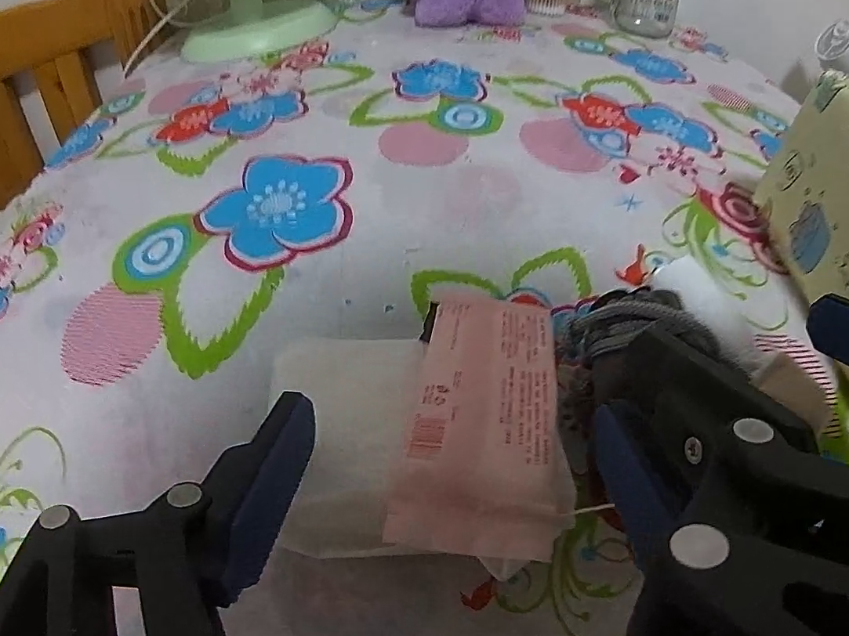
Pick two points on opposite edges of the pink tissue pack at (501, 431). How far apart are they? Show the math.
Real size ≈ 4.0 cm
Endpoints: (409, 416), (560, 441)
Apparent size = √((560 − 409)² + (441 − 416)²) = 153 px
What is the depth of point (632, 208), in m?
0.241
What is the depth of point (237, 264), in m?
0.205
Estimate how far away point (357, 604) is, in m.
0.112
